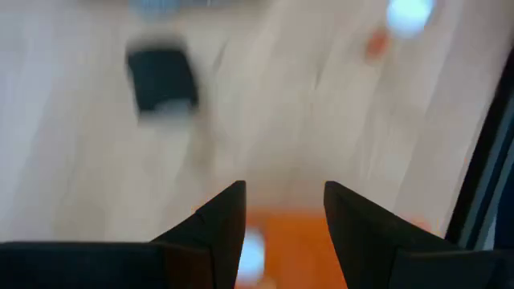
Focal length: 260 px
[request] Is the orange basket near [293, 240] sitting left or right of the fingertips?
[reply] right
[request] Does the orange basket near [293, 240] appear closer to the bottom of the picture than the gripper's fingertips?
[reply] yes
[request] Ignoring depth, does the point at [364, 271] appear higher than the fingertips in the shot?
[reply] no
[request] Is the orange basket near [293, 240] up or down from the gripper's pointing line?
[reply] down
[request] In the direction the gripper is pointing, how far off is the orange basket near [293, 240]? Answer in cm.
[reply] 8.7
